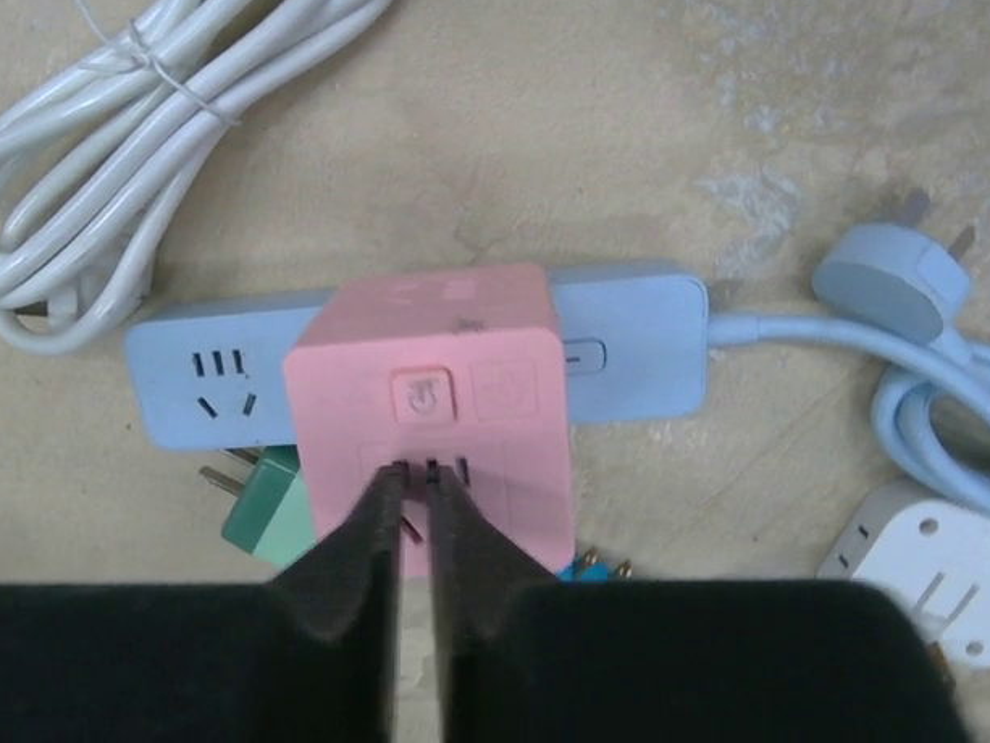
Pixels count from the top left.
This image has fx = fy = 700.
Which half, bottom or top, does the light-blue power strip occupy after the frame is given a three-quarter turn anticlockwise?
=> top
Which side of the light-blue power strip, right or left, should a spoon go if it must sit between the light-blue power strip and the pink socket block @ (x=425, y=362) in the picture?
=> right
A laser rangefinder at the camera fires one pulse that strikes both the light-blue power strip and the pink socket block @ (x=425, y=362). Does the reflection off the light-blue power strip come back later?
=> yes
